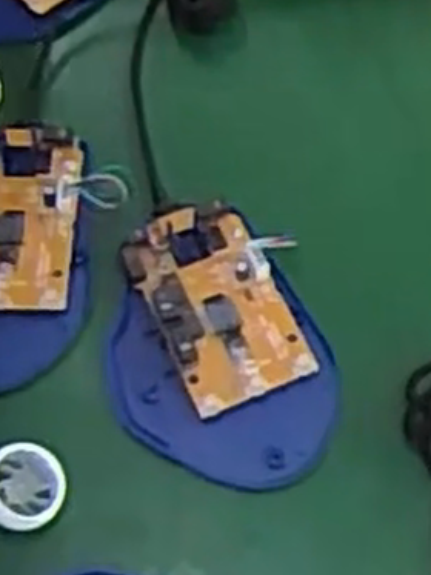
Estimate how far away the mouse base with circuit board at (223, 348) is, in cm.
42.2
